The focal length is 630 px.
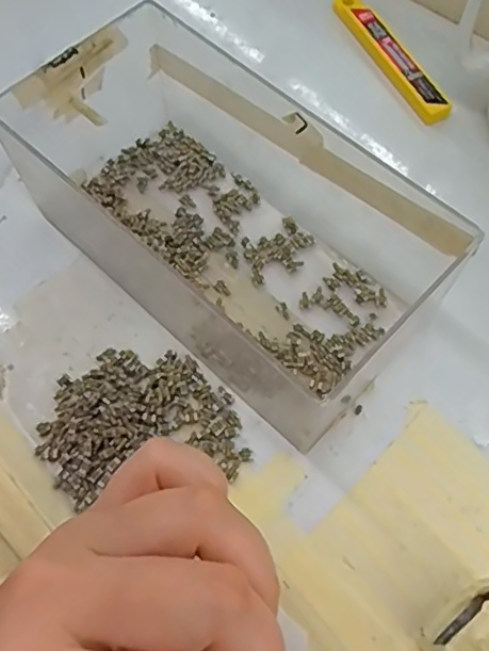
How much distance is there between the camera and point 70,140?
13.73 inches

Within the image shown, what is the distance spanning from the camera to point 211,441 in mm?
255

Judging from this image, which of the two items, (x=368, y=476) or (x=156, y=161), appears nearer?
(x=368, y=476)

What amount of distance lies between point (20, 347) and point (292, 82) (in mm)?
207

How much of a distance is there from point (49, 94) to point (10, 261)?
3.21 inches

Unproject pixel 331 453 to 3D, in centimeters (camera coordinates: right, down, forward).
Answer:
(3.6, 5.2, 25.6)

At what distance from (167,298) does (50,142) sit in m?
0.13

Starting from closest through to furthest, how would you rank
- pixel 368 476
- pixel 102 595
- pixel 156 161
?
pixel 102 595, pixel 368 476, pixel 156 161

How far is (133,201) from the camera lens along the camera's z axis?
1.012 feet

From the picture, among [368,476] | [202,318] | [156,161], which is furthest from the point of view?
[156,161]

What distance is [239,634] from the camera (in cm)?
14.1

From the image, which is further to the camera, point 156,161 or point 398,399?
point 156,161

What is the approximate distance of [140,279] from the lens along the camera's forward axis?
0.932 feet

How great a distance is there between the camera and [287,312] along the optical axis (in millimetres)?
281

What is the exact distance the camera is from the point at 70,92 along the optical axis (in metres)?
0.27

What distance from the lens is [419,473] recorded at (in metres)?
0.25

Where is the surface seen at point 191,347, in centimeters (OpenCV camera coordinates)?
(-2.3, 1.0, 27.5)

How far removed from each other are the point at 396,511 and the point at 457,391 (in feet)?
0.19

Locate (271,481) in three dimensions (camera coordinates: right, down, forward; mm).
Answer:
(11, 62, 252)

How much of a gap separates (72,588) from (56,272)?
182 mm

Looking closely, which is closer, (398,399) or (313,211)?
(398,399)

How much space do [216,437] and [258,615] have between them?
0.380 ft

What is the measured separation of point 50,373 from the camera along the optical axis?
10.76 inches
